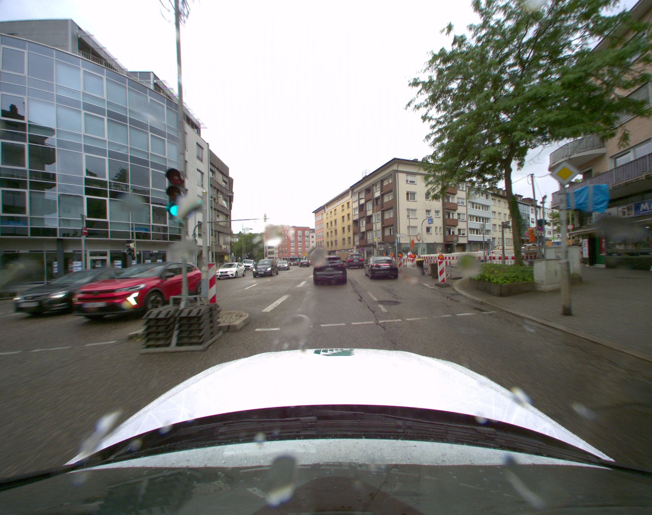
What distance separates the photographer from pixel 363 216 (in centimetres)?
5023

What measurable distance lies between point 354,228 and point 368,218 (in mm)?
5475

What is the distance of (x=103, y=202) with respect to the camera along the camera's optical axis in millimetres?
18874

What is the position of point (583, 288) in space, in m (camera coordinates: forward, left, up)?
(8.19, -8.51, -1.08)

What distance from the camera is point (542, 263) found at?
8149 millimetres

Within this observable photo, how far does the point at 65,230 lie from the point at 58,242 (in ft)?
3.42

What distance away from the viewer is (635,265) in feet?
41.7

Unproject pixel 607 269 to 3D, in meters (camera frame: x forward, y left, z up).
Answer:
(13.19, -14.95, -0.71)

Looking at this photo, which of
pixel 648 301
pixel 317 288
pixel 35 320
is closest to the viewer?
pixel 648 301

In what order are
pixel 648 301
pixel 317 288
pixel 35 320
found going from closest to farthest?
1. pixel 648 301
2. pixel 35 320
3. pixel 317 288

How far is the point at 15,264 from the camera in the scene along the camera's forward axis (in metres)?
20.1

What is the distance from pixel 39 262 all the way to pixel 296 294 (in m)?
21.7

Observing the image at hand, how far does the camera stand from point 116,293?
6562 mm

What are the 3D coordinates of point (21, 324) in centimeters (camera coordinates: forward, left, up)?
(695, 882, -193)

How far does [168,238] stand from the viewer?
71.2 feet

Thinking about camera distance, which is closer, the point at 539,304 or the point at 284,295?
the point at 539,304

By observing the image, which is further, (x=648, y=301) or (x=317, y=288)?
(x=317, y=288)

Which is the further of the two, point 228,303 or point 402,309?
point 402,309

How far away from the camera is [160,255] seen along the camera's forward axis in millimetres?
27292

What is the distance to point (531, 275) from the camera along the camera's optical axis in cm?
844

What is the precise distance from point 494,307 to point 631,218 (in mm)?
12676

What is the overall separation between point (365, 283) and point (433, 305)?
6489mm

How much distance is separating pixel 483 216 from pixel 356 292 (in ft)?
172
